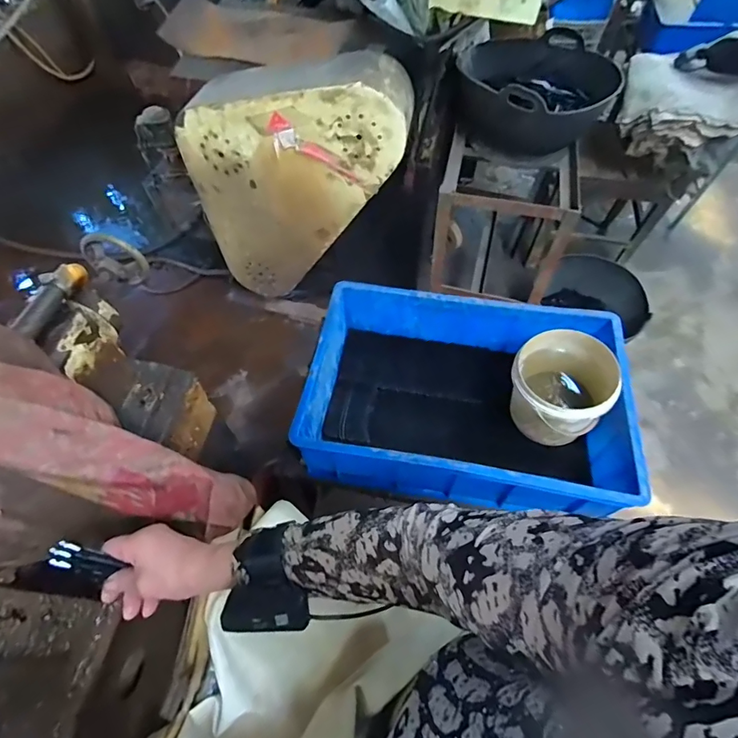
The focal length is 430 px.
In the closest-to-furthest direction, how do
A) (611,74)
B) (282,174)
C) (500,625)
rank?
(500,625), (282,174), (611,74)

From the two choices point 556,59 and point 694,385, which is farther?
point 694,385

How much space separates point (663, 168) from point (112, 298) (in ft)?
6.925

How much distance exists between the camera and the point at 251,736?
489 mm

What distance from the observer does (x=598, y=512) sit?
647 mm

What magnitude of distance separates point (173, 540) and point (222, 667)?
15.8 cm

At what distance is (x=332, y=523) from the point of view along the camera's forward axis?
0.387 m

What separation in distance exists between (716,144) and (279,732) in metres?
1.834

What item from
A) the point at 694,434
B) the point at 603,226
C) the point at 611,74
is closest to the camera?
the point at 611,74

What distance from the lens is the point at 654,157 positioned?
1.414 meters

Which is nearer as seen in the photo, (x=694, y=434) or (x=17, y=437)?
(x=17, y=437)

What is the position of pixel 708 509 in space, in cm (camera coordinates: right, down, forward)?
(109.1, 45.0, 138.5)

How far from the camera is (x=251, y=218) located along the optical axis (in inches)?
50.81

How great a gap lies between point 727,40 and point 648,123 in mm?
491

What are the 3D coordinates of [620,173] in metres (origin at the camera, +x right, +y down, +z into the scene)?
(0.904, -0.702, 1.546)

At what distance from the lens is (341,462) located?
663 millimetres

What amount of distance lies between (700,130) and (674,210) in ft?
2.656

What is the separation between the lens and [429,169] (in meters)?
1.204

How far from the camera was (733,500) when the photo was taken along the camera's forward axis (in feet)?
4.668

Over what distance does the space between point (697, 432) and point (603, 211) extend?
3.659 feet

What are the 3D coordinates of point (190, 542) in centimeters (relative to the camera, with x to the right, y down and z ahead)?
(-18.5, 17.9, 44.4)

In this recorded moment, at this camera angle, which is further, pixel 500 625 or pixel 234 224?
pixel 234 224

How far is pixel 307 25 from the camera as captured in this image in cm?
115.0
